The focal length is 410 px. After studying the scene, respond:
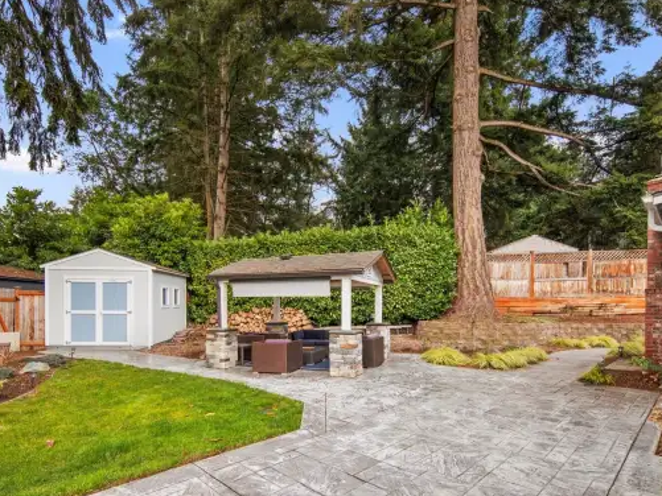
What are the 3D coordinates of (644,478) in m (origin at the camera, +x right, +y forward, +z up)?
(2.45, 3.23, -1.81)

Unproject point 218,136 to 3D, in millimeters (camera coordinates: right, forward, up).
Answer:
(-4895, 17525, 4839)

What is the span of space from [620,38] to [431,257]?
28.0ft

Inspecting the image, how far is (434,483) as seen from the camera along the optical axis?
123 inches

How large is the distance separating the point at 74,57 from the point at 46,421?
7416 mm

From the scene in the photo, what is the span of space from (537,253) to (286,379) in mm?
10065

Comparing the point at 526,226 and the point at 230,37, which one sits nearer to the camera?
the point at 230,37

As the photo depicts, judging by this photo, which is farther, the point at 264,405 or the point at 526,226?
the point at 526,226

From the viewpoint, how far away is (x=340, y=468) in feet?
11.1

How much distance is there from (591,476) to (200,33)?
16024 mm

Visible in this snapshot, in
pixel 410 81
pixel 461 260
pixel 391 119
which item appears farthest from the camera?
pixel 391 119

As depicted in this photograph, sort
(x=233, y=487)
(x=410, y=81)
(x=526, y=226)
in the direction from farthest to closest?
(x=526, y=226) → (x=410, y=81) → (x=233, y=487)

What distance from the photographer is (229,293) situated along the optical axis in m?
12.8

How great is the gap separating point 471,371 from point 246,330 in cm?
708

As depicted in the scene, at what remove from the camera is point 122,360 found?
29.3 feet

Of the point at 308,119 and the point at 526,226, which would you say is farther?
the point at 526,226

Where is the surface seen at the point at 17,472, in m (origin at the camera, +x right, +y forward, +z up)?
(-2.68, 3.37, -1.92)

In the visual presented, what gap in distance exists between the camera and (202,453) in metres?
3.70

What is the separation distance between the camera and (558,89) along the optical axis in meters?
13.0

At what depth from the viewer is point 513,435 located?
13.9 feet

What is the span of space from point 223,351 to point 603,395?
21.5 feet

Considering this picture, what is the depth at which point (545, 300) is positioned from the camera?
13.2m

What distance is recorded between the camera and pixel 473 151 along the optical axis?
467 inches
